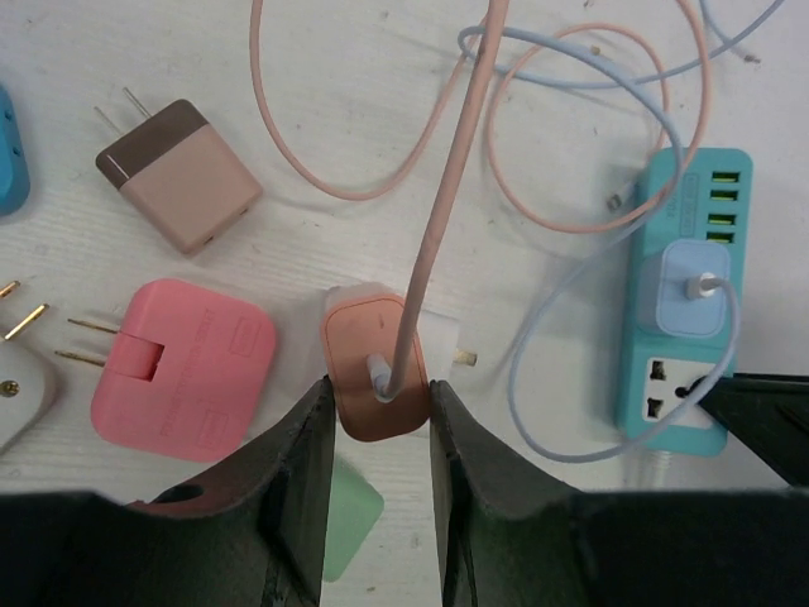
> If the pink adapter at x=183, y=367 were shoved to the left across the picture, would it head toward the middle or the edge? Return JSON.
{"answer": "the edge"}
> Were the pink adapter at x=183, y=367 and the salmon plug swapped, would the camera then see the salmon plug to the right or left of the pink adapter at x=183, y=367? Return JSON.
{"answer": "left"}
> Suppose someone insists the salmon plug is not closer to the camera than the green adapter at x=348, y=516. Are they right or wrong? Return JSON.
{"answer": "wrong"}
> In top-left-origin pixel coordinates, would checking whether the y of the salmon plug exceeds the y of the brown adapter at x=178, y=171 return true? Return JSON.
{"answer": "yes"}
> Suppose the brown adapter at x=178, y=171 got nudged directly toward the salmon plug. Would it move to the left or right in the image? Return JSON.
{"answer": "right"}
> To back away from the brown adapter at x=178, y=171, should the gripper move toward the left or right side of the image? Return JSON.
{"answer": "right"}
